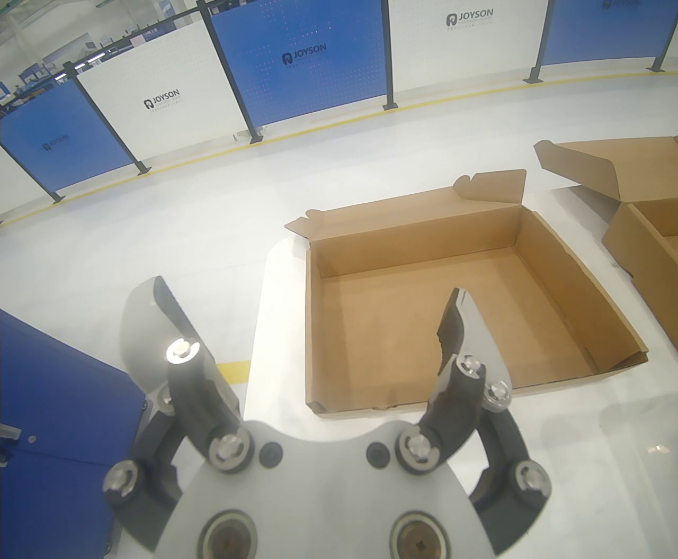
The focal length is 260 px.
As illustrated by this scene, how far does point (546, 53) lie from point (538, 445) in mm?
3625

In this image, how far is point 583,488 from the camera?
199 millimetres

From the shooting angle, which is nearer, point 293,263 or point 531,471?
point 531,471

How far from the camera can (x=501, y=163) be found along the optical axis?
1.678 metres

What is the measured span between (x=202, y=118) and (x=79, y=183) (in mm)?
2142

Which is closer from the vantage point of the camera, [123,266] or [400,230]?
[400,230]

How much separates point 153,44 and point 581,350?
11.415 feet

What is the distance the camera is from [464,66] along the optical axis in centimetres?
234.4

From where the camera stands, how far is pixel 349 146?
228.0 cm

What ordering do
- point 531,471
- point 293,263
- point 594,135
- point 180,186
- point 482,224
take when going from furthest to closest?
point 180,186, point 594,135, point 293,263, point 482,224, point 531,471

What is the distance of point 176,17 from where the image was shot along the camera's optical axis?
200.9 cm

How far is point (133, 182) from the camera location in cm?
293.6

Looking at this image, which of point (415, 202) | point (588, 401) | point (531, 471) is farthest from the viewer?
point (415, 202)

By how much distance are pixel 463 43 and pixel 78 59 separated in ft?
12.311

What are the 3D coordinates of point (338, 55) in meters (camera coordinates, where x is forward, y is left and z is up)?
(2.277, -0.096, 2.101)

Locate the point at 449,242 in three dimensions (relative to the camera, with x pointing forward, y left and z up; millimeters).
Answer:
(378, -183, 56)

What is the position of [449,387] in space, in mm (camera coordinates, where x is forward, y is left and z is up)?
(74, -36, -32)

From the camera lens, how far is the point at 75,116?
252.2 centimetres

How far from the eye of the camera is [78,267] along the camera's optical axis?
2036 millimetres

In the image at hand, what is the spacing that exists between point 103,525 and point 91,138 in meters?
3.748

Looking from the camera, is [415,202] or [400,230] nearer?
[400,230]

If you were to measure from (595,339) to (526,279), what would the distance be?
0.356 ft

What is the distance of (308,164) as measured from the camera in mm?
2235
